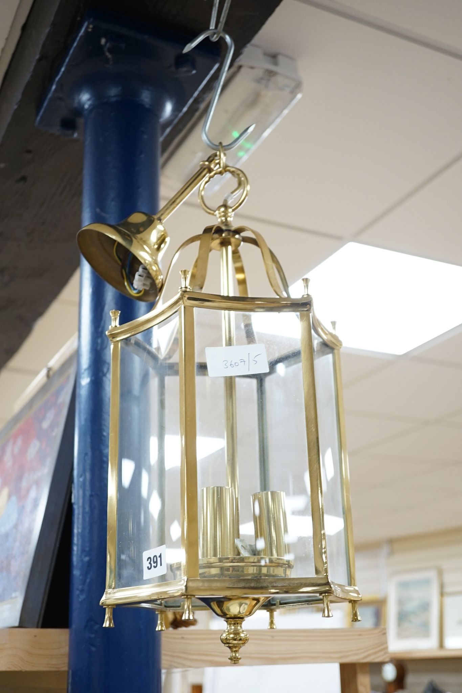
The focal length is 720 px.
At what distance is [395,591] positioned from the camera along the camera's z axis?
24.2 ft

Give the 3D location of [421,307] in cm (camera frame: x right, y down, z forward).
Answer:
(69, -14, 262)

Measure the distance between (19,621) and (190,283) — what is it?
0.70 m

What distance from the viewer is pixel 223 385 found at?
0.68 meters

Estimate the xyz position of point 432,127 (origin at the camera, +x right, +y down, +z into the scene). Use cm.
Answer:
(48, -52, 171)

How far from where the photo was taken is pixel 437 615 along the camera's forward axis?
22.7ft

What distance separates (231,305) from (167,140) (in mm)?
1034

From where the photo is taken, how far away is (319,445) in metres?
0.67

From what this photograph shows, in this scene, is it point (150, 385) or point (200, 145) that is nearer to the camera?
point (150, 385)

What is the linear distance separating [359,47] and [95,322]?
815 mm

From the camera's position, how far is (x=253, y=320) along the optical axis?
70 cm

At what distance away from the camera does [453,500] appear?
5648 millimetres

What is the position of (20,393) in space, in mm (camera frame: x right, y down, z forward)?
(-971, 218, 3344)

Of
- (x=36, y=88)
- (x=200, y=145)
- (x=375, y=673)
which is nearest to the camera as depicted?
(x=36, y=88)

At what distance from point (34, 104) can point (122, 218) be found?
0.41 m

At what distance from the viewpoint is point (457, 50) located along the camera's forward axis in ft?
4.91

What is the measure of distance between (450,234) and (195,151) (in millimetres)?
857

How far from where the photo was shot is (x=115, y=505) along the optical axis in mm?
719

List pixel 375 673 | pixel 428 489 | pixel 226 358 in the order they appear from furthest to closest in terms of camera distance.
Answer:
pixel 375 673 > pixel 428 489 > pixel 226 358

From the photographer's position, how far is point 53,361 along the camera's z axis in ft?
5.09

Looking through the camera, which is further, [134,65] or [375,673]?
[375,673]

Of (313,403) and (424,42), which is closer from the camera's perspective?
(313,403)

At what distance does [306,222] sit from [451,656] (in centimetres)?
562
